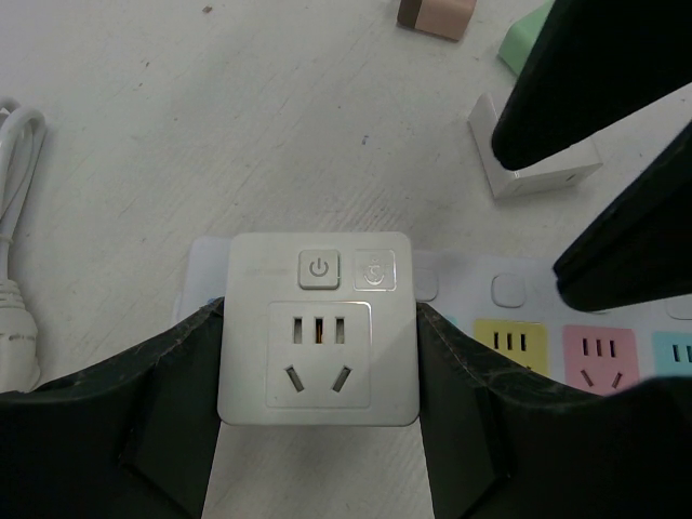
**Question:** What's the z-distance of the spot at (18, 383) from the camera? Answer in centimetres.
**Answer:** It's about 19.7cm away.

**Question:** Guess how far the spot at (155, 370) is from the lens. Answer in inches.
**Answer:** It's about 3.4in away.

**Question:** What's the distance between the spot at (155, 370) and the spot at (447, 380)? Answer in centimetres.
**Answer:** Close to 6.4cm.

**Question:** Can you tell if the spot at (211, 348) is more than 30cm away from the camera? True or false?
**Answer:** false

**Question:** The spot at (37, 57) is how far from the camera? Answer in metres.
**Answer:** That's 0.266m.

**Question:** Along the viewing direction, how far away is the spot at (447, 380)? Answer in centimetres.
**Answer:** 9.7cm from the camera.

